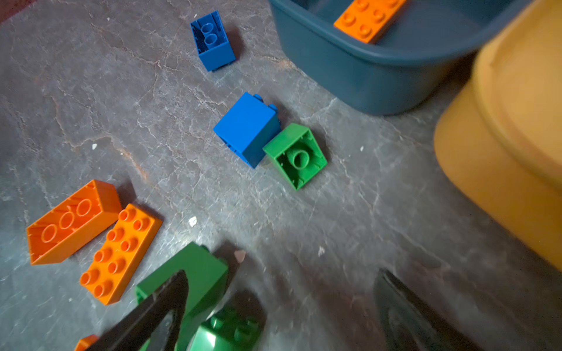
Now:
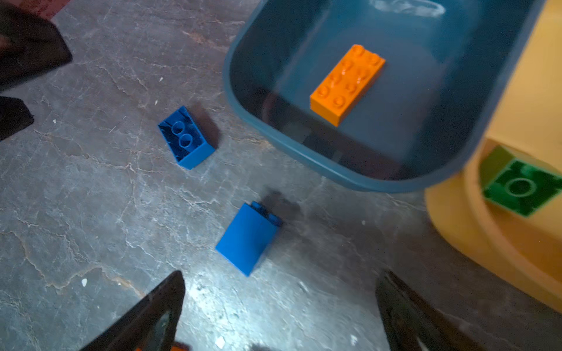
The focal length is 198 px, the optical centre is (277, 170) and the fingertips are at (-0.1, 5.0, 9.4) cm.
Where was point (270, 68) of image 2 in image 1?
out of view
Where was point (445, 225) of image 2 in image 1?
[451, 156]
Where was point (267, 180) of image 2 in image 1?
[275, 94]
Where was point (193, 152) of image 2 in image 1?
[214, 48]
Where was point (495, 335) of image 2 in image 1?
[479, 286]
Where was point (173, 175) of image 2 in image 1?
[193, 75]
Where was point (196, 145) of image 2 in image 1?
[218, 43]
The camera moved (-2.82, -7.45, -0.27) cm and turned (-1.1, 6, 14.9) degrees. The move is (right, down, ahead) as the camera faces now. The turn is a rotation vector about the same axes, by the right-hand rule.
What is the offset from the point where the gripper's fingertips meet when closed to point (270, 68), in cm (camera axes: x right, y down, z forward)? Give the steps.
Same point in image 1: out of view, so can't triangulate
Depth: about 19.0 cm
Right of the camera: about -0.7 cm
Down from the camera: about -9.1 cm
Offset = (right, down, depth) - fingertips = (-0.7, -9.1, 19.0) - (-0.1, 5.0, 9.4) = (-0.6, -14.1, 9.6) cm
Between the fingers? no
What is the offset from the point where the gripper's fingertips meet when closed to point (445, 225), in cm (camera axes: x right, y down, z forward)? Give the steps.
Same point in image 1: (451, 156)
Lens distortion: small
Without the rotation = (451, 156) rotated by (1.1, -6, -14.9) degrees = (409, 115)
Disparity in y = 115 - 225 = -110 px
Pixels from centre = 115 - 170 = -55 px
Depth = (focal length * move down - pixels from centre * move ahead) / disparity = (198 * (-7.45) - (-55) * (-0.27)) / (-110) = (-1475.1 - 14.85) / (-110) = -1489.95 / (-110) = 13.5 cm
Right of the camera: about 11.5 cm
Down from the camera: about 3.5 cm
Offset = (right, down, depth) - fingertips = (11.5, 3.5, 13.5) - (-0.1, 5.0, 9.4) = (11.6, -1.5, 4.1) cm
Between the fingers? no
